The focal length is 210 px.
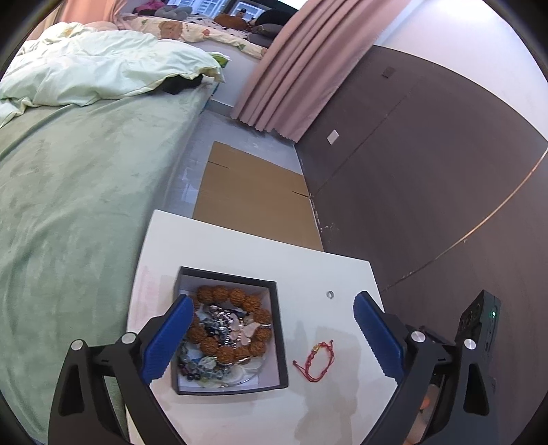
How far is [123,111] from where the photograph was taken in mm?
330

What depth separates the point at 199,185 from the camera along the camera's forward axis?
946mm

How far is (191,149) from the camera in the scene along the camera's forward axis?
1067 millimetres

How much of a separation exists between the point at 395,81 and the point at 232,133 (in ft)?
3.794

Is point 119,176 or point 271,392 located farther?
point 119,176

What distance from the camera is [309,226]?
1.191m

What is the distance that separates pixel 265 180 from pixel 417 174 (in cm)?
84.4

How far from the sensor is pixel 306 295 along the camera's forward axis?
1.030ft

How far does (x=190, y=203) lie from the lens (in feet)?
2.827

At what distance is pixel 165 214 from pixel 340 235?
0.929m

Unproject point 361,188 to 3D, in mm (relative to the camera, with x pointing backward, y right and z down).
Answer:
(-984, 443, -236)

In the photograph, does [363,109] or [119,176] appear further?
[363,109]

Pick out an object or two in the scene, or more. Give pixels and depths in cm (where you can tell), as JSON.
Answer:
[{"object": "open black box", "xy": [279, 347], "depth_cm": 19.0}, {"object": "white table", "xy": [239, 246], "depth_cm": 30.3}, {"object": "red cord bracelet", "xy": [316, 359]}, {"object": "green sheet", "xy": [69, 205]}, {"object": "pink curtain", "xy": [291, 68], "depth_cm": 111.5}, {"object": "brown bead bracelet", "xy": [236, 296]}]

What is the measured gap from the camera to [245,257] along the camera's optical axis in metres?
0.297

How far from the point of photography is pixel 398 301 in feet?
2.194

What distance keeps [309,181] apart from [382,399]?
134.6 centimetres

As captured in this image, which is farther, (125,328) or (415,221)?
(415,221)

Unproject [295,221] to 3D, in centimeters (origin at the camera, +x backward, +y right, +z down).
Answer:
(-114.6, 11.6, -7.1)
